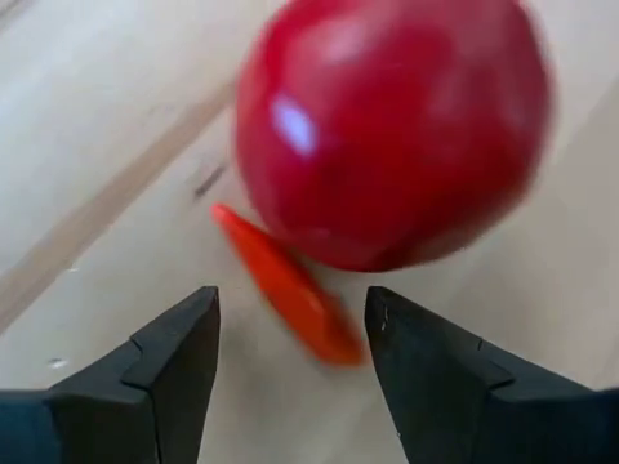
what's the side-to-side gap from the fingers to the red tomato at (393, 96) right: 1.1 centimetres
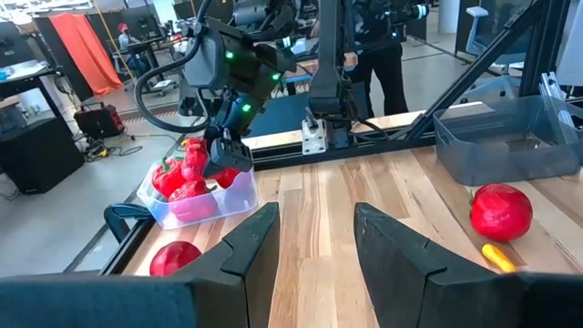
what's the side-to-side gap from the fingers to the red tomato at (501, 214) right: 23.2 centimetres
